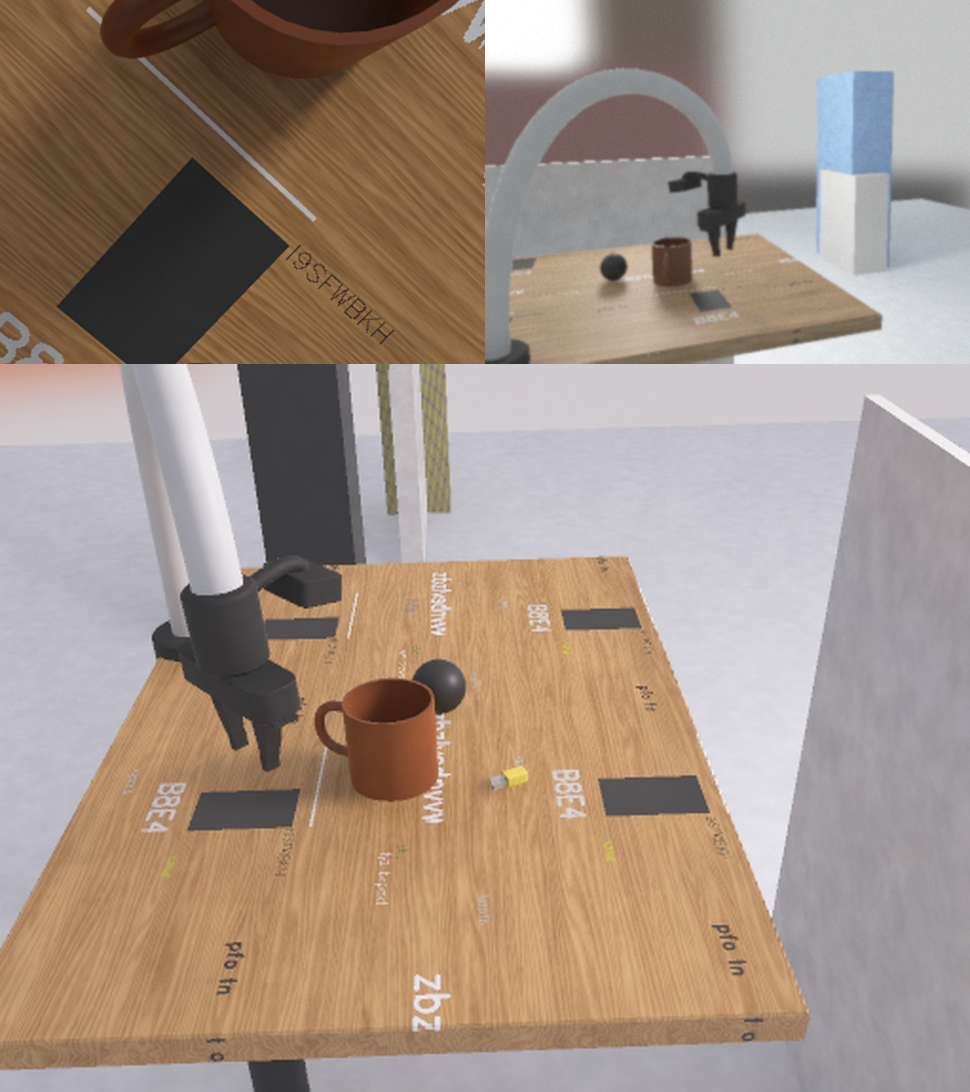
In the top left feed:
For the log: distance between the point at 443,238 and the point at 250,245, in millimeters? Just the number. 89
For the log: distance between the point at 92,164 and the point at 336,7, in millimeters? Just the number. 125
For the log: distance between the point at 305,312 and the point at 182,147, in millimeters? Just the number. 96
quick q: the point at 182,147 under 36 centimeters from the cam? Yep.
